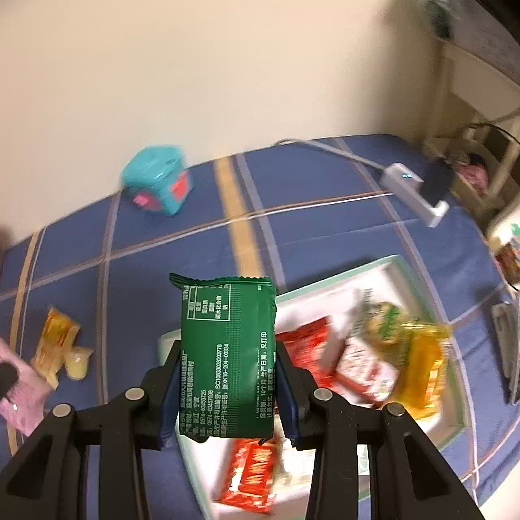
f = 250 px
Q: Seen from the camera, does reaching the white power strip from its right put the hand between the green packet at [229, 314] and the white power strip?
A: No.
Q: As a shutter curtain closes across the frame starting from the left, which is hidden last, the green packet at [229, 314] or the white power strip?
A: The white power strip.
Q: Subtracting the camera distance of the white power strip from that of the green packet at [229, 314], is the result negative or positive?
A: Negative.
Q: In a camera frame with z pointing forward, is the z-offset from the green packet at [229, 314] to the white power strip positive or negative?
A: Positive.
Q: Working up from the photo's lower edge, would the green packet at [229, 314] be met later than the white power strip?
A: No.
